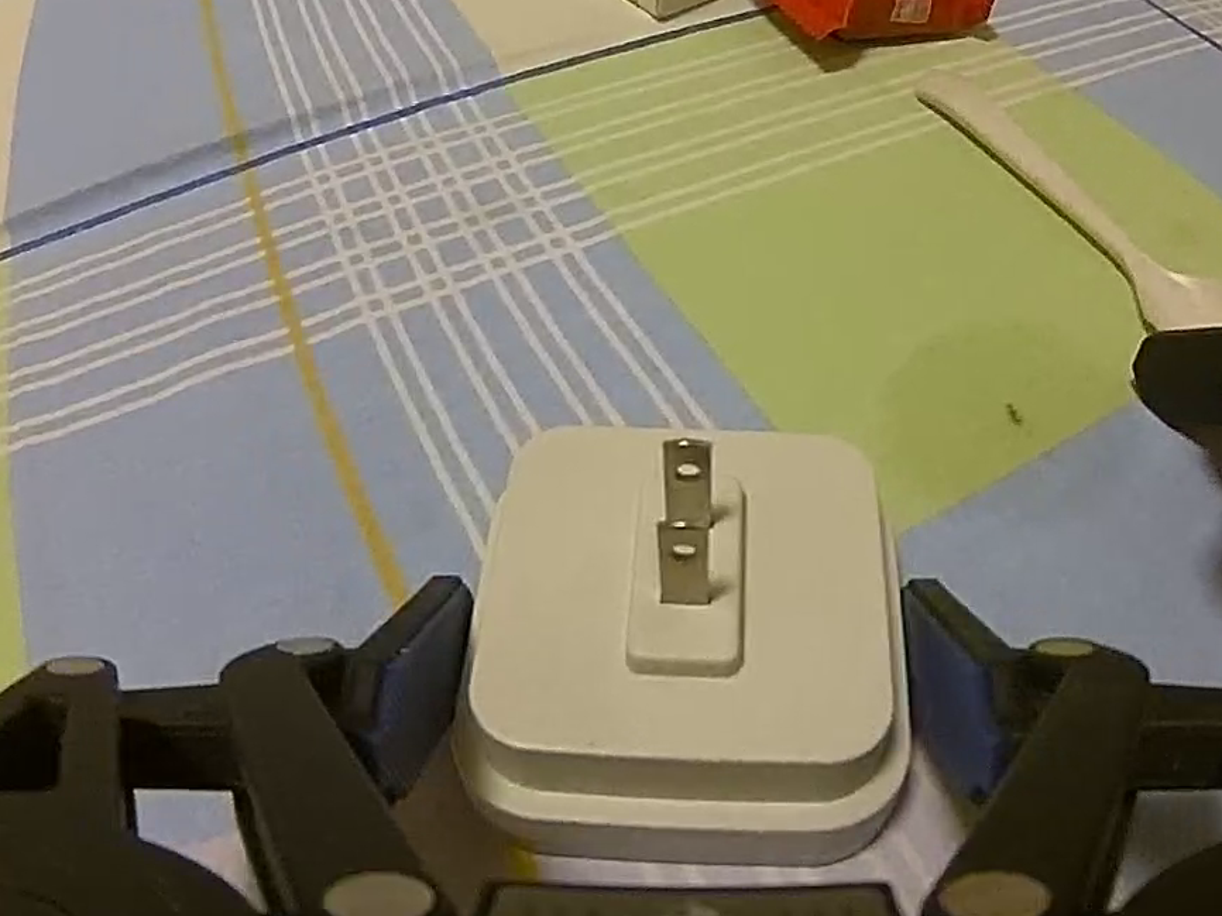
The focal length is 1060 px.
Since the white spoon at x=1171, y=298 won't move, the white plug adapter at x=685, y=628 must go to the right in the image to meet it.
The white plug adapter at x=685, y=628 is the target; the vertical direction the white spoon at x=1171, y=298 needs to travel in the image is down.
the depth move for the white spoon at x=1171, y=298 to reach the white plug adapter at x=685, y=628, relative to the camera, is closer
